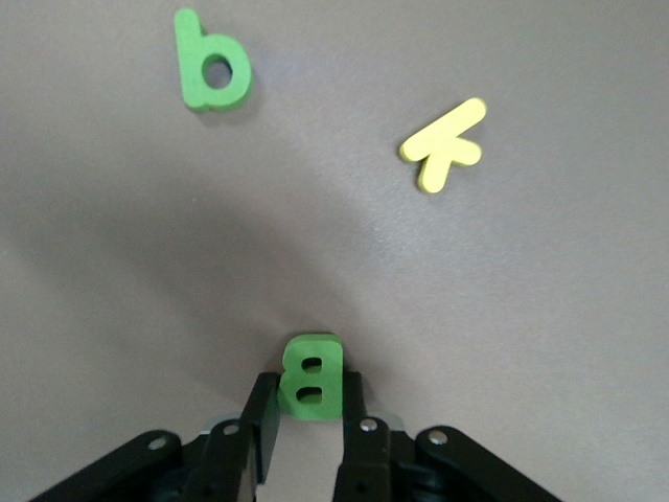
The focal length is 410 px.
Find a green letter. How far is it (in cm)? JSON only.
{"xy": [199, 49], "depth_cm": 13.7}
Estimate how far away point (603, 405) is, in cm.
16.5
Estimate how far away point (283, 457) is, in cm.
15.8
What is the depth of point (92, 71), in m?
0.141
